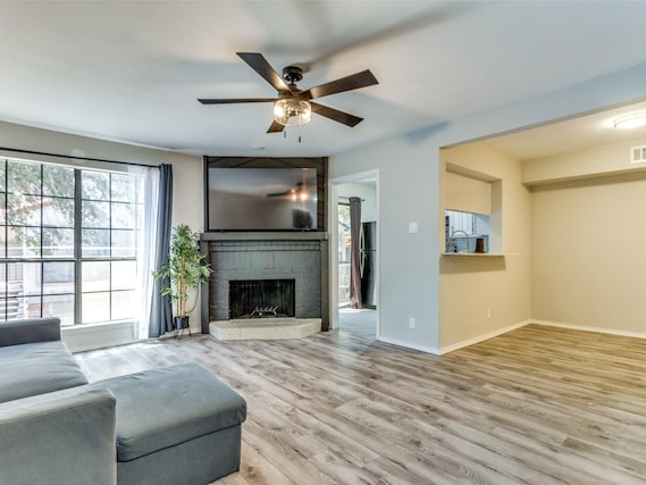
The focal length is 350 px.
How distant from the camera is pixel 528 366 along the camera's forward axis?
3.60 m

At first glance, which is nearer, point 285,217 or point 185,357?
point 185,357

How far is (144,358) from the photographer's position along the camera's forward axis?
13.3 feet

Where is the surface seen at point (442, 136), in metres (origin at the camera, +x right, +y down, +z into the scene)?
(1.35, -1.19, 3.92)

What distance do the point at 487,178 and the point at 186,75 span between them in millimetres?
4082

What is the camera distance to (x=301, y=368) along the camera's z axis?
3.60m

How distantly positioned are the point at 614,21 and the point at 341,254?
5.78 metres

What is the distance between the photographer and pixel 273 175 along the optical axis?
533cm

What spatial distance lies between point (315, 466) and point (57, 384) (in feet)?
5.20

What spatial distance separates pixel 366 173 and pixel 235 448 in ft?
12.3

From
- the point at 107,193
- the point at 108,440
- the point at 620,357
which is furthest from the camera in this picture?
the point at 107,193

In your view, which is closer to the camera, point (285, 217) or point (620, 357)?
point (620, 357)

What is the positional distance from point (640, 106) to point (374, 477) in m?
4.12

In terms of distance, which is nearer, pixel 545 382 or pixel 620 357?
pixel 545 382

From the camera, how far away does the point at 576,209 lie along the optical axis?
211 inches

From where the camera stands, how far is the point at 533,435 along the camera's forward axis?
2272mm

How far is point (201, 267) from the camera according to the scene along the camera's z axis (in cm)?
496

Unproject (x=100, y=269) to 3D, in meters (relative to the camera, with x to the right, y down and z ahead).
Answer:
(-2.88, 0.35, 4.58)

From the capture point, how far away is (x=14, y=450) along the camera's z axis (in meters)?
1.26

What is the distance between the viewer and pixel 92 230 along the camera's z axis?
178 inches

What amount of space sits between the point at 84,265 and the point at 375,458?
4202 mm

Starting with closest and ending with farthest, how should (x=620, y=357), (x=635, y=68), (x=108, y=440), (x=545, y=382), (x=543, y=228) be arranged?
(x=108, y=440) < (x=635, y=68) < (x=545, y=382) < (x=620, y=357) < (x=543, y=228)

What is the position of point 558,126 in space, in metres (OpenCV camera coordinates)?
(2.68, -1.32, 3.94)
